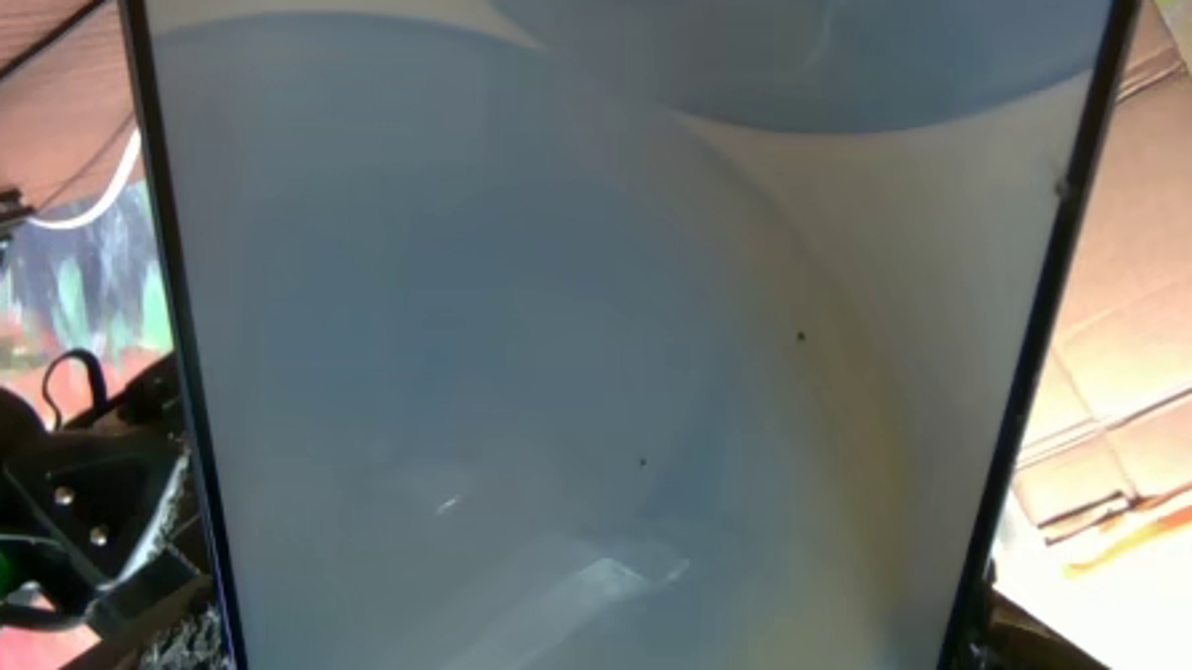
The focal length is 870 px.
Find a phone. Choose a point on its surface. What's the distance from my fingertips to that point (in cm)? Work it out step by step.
Where the fingertips would meet: at (597, 620), depth: about 9.5 cm
Phone: at (623, 110), depth: about 7.0 cm
Ahead = object depth - fingertip depth = 7.0 - 9.5 = -2.5 cm
Right of the fingertips: about 0.2 cm
Down from the fingertips: about -5.0 cm
Straight-line distance = sqrt(ahead^2 + right^2 + down^2) = sqrt((-2.5)^2 + 0.2^2 + (-5.0)^2) = 5.6 cm
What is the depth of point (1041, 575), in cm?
98.6
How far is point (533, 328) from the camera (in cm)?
7.8
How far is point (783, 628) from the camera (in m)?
0.089
